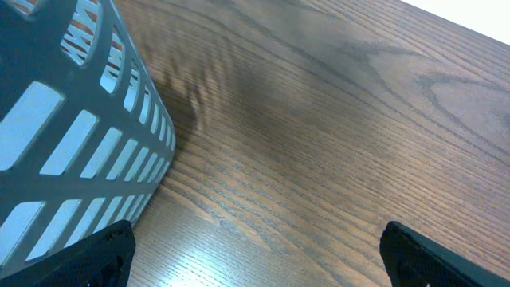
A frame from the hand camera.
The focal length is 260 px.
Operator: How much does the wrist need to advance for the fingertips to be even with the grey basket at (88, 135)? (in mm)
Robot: In the gripper's forward direction, the gap from the tips to the grey basket at (88, 135) measures 19 mm.
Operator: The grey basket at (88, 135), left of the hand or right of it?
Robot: For alignment with the grey basket at (88, 135), the direction of travel is left.
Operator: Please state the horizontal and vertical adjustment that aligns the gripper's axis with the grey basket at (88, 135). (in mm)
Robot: The in-plane displacement from the gripper axis to the grey basket at (88, 135) amounts to 64 mm to the left and 32 mm up.
